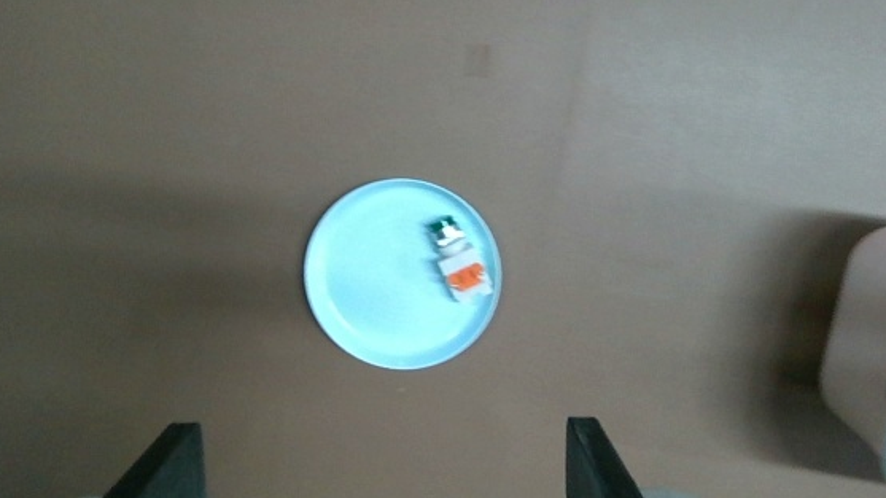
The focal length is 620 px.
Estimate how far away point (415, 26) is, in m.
0.574
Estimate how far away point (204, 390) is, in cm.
61.9
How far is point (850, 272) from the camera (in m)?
0.562
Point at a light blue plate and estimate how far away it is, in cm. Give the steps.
Pixel: (380, 301)
Endpoints: (304, 273), (500, 273)
Apparent size = 500 - 304 = 196 px
Actual size ≈ 18.7 cm
Depth = focal length * actual size / apparent size = 620 * 18.7 / 196 = 59.2 cm
